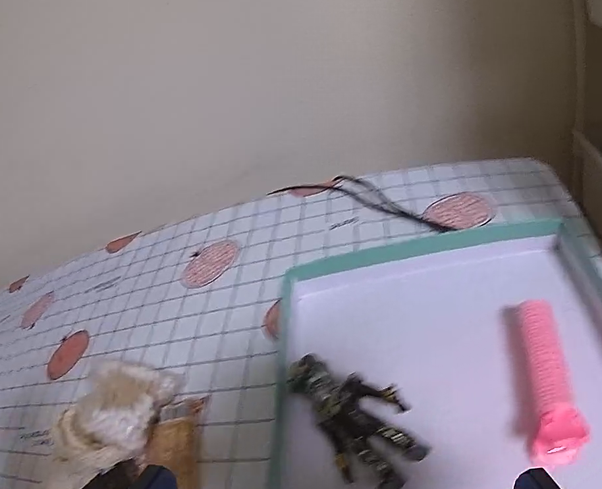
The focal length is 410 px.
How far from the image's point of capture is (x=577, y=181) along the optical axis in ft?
1.524

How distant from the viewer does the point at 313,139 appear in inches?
20.76

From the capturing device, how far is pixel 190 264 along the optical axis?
44.3 centimetres

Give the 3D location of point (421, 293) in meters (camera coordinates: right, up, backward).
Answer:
(0.091, -0.036, -0.295)

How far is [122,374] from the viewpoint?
0.907 ft

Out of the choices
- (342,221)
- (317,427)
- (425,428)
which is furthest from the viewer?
(342,221)

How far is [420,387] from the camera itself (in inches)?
9.23

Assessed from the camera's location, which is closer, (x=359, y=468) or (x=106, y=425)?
(x=359, y=468)

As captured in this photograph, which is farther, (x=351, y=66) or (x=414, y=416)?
(x=351, y=66)

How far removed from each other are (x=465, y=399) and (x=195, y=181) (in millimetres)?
484

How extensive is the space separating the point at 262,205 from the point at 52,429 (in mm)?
332

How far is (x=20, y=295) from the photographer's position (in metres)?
0.589

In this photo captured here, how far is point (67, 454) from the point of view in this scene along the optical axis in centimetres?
22.6

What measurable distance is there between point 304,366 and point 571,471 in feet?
0.567

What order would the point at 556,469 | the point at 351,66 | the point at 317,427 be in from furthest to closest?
1. the point at 351,66
2. the point at 317,427
3. the point at 556,469

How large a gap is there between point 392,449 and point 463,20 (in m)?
0.456

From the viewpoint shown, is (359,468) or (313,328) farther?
(313,328)

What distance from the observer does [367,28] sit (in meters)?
0.429

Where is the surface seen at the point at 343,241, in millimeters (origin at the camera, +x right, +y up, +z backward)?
(40, 3, -384)

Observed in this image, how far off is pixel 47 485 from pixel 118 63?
0.496 metres

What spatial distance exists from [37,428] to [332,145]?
485 millimetres

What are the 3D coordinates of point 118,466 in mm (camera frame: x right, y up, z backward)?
(-135, -148, -236)

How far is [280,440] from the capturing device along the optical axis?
0.218 m
